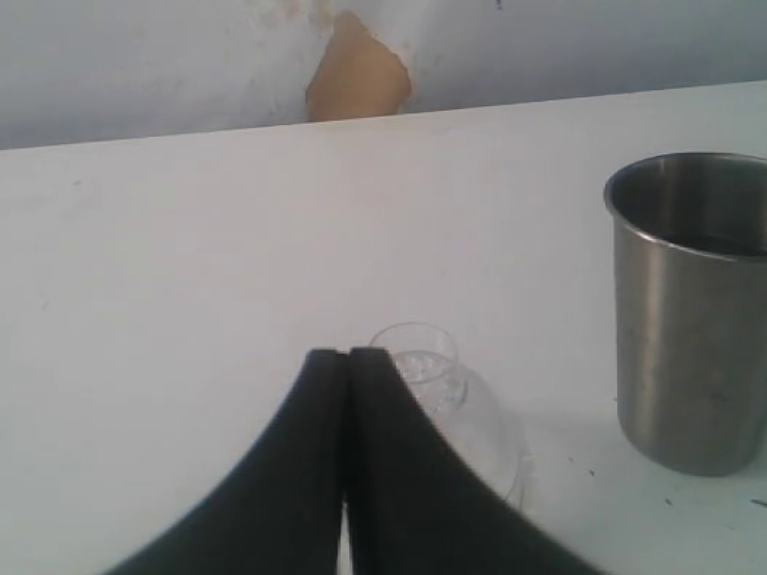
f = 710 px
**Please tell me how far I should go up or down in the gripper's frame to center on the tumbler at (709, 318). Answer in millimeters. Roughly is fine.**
down: 68 millimeters

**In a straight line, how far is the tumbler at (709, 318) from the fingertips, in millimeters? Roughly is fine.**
211 millimeters

